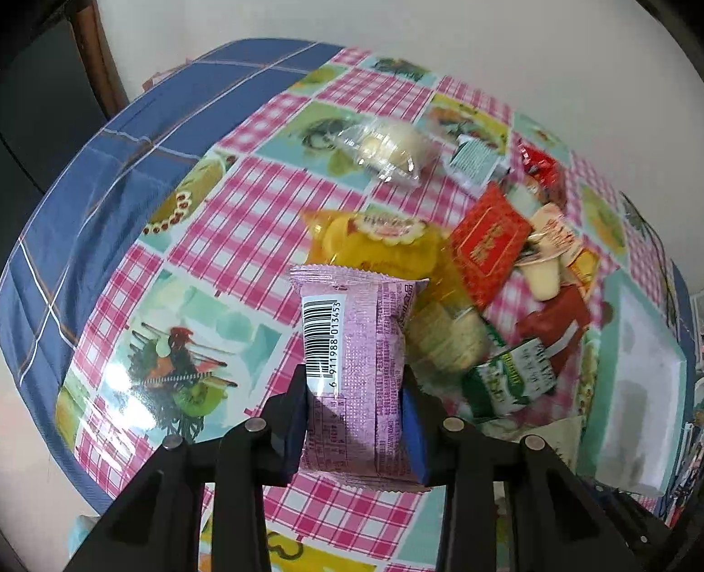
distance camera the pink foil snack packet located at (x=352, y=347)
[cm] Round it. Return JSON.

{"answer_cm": 10}

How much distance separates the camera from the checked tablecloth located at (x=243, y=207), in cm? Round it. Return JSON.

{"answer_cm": 21}

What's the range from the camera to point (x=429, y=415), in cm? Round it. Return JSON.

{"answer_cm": 8}

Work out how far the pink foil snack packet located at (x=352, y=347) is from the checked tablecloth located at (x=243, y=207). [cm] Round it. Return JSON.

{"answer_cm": 17}

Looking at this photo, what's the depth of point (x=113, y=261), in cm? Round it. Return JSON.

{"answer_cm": 18}

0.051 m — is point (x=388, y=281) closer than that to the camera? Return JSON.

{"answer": false}

